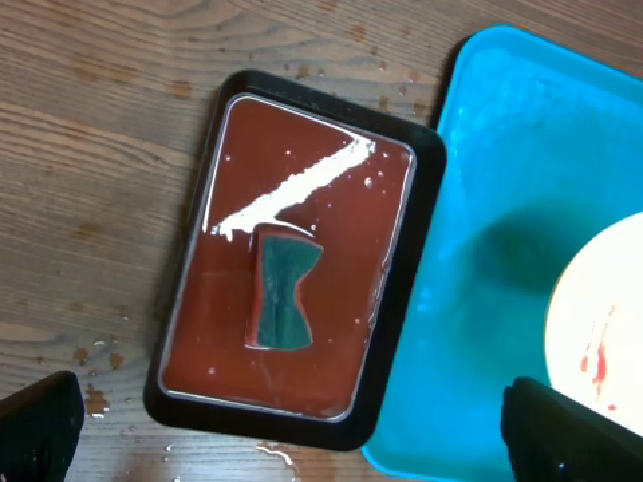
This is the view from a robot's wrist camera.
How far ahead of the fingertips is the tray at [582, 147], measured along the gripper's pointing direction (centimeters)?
34.7
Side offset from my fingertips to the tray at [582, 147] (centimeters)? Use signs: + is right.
+28.0
